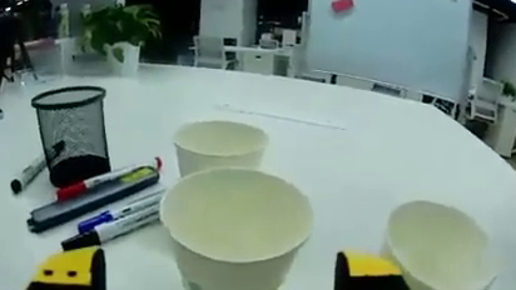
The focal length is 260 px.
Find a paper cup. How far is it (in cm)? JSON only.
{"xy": [208, 145], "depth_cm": 22.8}
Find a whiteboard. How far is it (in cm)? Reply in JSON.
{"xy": [403, 33], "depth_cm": 97.7}
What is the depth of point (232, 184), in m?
0.15
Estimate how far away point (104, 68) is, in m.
1.05
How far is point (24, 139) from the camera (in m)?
0.37
